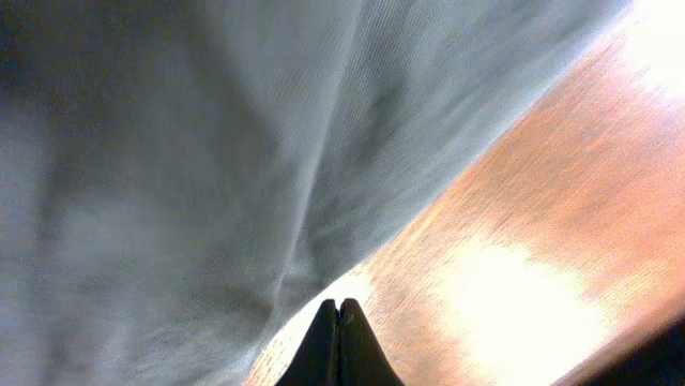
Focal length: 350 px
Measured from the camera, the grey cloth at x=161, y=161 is three inches away.
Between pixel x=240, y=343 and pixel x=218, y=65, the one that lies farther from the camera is pixel x=240, y=343.
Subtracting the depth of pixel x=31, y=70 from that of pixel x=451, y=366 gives three inches.
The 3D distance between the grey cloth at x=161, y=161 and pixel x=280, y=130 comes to one inch.
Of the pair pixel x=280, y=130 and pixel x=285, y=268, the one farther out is pixel x=285, y=268.
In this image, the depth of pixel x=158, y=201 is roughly three inches.
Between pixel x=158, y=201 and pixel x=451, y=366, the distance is five inches.
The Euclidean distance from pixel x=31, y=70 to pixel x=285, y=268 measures three inches.
